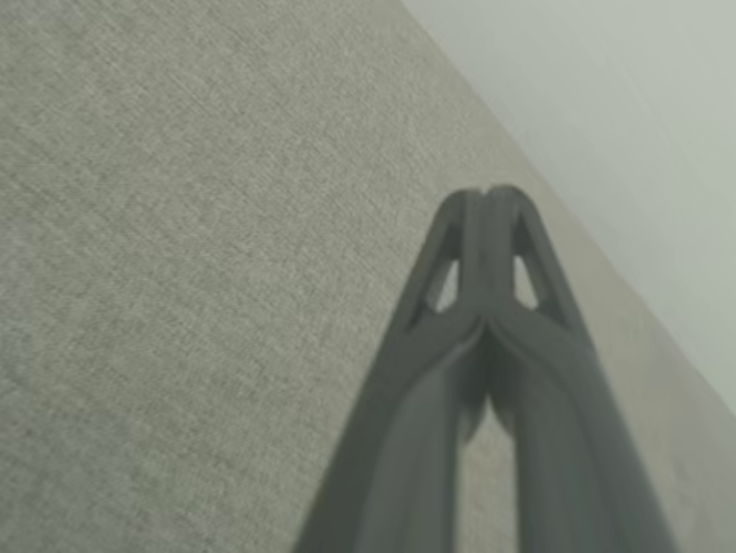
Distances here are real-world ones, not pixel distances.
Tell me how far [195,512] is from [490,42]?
52.3cm

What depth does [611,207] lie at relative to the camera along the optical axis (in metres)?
0.723

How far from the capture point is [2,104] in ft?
0.636

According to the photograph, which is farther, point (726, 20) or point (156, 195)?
point (726, 20)

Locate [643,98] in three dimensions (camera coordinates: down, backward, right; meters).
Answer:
(-0.158, -0.633, 0.246)

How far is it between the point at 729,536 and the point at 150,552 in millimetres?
364

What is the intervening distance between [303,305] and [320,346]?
0.045ft

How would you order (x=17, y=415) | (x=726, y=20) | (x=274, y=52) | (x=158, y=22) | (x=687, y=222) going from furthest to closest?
(x=687, y=222), (x=726, y=20), (x=274, y=52), (x=158, y=22), (x=17, y=415)

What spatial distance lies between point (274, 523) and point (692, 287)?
674mm

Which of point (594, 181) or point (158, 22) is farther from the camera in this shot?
point (594, 181)

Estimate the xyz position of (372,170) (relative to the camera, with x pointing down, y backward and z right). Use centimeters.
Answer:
(-4.2, -29.9, 0.2)

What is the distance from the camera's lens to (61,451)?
0.590 feet

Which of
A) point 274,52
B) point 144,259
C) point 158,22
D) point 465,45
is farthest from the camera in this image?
point 465,45

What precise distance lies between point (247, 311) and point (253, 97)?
0.078 meters

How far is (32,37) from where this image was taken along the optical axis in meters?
0.206

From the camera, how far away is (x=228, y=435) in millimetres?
211

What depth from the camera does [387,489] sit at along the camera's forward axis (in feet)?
0.220

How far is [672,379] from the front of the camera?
0.469 m

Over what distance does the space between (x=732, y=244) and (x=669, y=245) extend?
0.065m

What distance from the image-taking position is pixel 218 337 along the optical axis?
218 millimetres

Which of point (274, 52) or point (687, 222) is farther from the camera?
point (687, 222)

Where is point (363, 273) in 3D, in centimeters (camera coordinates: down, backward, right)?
(-0.2, -27.0, -0.1)

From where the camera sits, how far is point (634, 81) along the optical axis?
2.048ft
